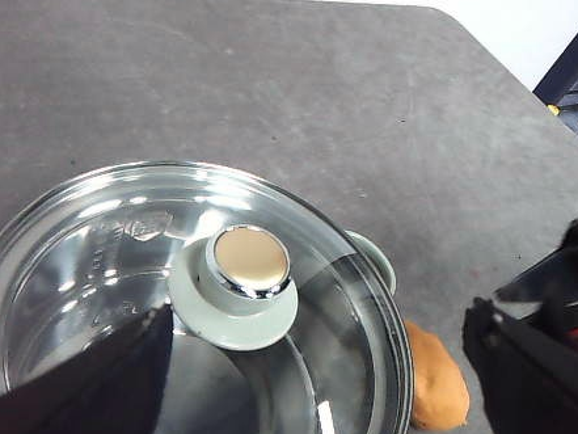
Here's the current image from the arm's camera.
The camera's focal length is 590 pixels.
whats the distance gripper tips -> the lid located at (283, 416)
Approximately 32.4cm
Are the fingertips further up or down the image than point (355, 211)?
Down
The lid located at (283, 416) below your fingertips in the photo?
Yes
